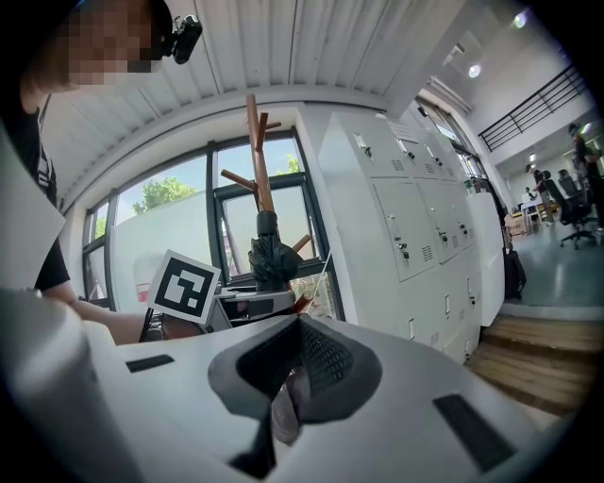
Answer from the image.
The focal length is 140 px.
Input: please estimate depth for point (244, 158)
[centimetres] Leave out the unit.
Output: 130.4
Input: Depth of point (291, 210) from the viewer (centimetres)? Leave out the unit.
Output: 134.5
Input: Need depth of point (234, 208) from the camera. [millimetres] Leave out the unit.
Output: 1222
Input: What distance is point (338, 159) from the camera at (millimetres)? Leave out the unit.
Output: 704
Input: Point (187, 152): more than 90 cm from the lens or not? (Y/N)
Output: Y
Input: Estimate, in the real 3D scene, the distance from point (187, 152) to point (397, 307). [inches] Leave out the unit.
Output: 86.8
